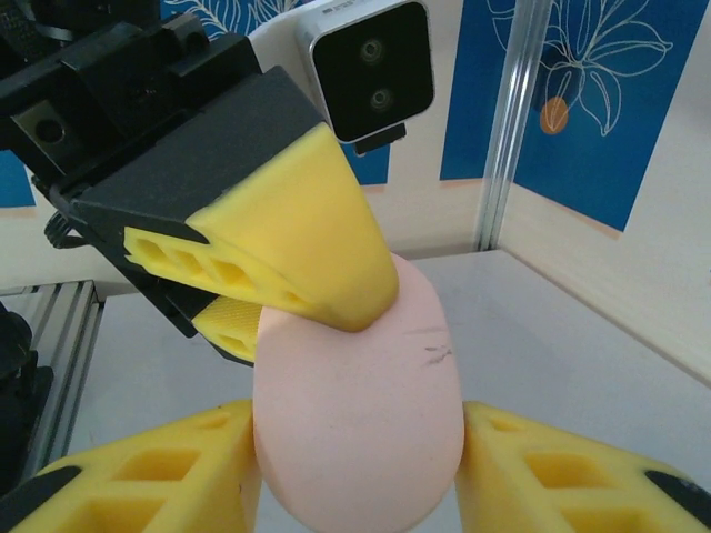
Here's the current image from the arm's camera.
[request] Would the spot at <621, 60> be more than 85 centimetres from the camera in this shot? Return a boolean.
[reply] false
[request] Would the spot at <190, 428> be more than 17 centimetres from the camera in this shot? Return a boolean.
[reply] false
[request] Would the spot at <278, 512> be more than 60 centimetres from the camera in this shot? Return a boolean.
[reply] false
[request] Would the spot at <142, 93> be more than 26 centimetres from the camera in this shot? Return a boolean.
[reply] false
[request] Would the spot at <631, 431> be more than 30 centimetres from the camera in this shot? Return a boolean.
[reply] true
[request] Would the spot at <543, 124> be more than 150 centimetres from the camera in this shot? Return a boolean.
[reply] false
